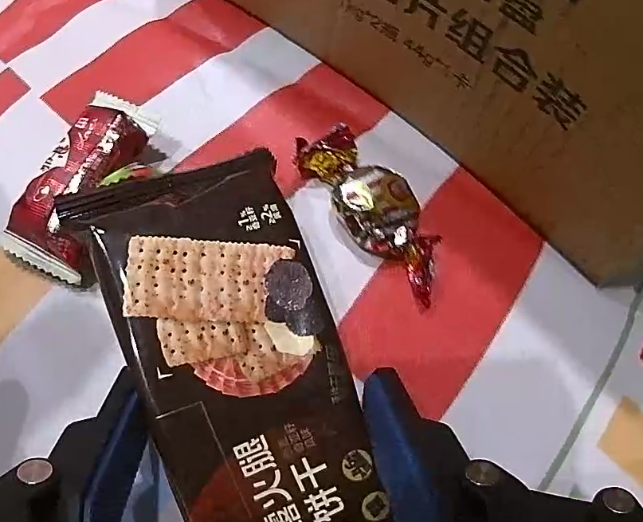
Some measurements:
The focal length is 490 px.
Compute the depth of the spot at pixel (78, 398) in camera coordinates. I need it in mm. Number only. 126
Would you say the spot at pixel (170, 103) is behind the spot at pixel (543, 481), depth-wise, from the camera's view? yes
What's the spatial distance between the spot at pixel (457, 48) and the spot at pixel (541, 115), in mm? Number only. 30
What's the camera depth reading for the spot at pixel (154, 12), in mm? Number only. 185
